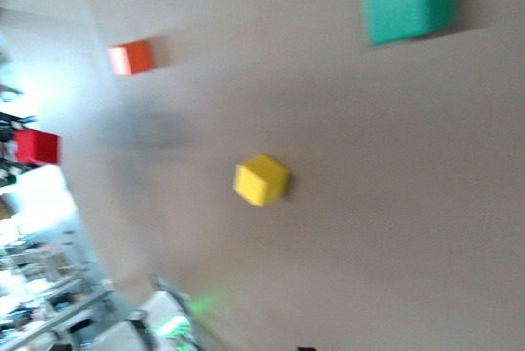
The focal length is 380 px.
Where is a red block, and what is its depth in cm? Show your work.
Location: (131, 58)
Edge pixels: (111, 62), (151, 54)
Size in pixels = sqrt((151 - 111)^2 + (62 - 54)^2) = 41 px
Physical size ≈ 7.4 cm
Distance from the camera = focal length * physical size / size in pixels = 380 * 7.4 / 41 = 68.6 cm
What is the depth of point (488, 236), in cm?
37.3
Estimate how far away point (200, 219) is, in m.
0.802
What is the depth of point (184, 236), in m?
0.893
